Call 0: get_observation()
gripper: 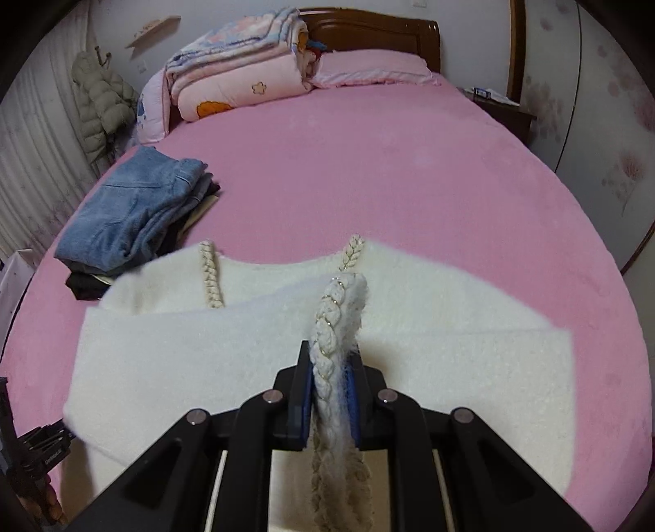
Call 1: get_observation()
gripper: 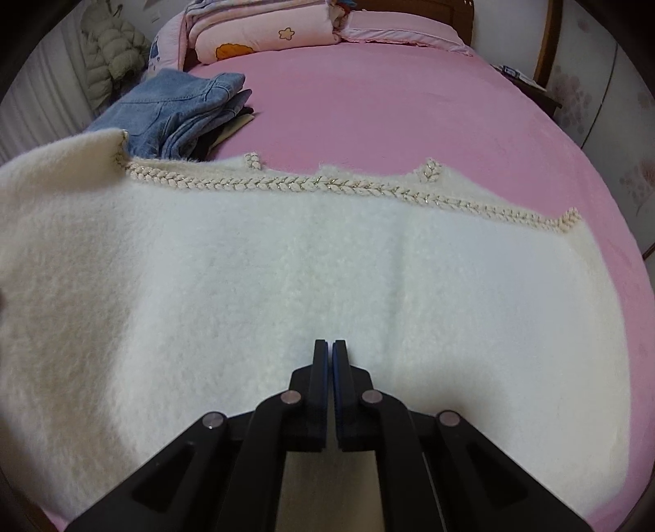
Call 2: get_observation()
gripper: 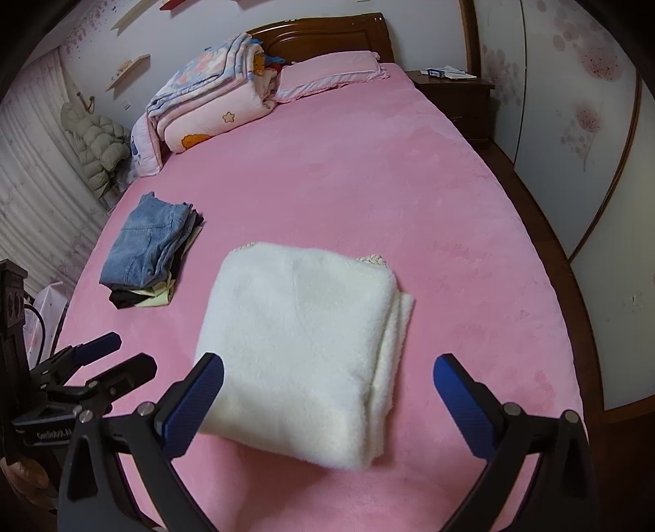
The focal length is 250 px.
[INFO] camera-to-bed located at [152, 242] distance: 21.2 inches
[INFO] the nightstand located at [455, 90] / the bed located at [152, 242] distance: 63.4 inches
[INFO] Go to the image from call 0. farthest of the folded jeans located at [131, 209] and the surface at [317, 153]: The surface at [317, 153]
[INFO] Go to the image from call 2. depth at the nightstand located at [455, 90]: 38.8 inches
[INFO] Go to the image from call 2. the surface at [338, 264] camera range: 14.7 inches
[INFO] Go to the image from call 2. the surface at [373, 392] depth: 10.2 inches
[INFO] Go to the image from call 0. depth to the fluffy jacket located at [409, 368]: 6.9 inches
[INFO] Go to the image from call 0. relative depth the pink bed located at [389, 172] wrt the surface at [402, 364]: 8.0 inches
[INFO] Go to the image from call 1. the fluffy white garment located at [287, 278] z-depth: 5.4 inches
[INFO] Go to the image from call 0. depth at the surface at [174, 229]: 12.8 inches
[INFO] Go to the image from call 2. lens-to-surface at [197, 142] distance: 41.8 inches
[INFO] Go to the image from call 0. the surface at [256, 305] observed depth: 9.0 inches
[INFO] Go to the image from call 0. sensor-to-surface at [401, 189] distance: 13.7 inches
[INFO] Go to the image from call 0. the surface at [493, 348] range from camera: 6.7 inches
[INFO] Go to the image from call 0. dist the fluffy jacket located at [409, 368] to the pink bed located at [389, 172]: 12.8 inches
